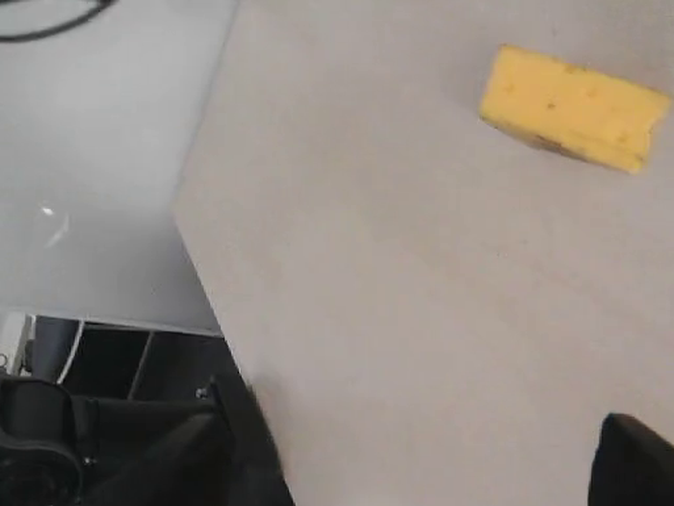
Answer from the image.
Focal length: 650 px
At what distance from the camera does the yellow sponge located at x=574, y=108 appear? Somewhere near 27 centimetres.
What up/down adjustment of the end effector, in its own frame, centers it on the yellow sponge located at x=574, y=108? 5 centimetres up relative to the gripper axis.
teleop check: sideways distance from claw to the yellow sponge located at x=574, y=108? It comes to 7 centimetres to the right.
